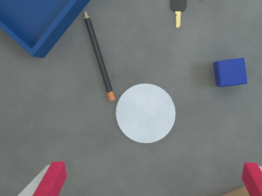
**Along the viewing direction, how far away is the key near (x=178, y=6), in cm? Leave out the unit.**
32.2

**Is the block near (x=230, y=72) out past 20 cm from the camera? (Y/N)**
Y

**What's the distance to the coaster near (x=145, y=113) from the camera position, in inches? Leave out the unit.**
13.5

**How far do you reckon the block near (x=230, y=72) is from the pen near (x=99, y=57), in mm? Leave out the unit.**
178

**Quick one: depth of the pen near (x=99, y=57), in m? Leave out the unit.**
0.343

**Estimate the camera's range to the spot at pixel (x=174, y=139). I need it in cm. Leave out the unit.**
34.4

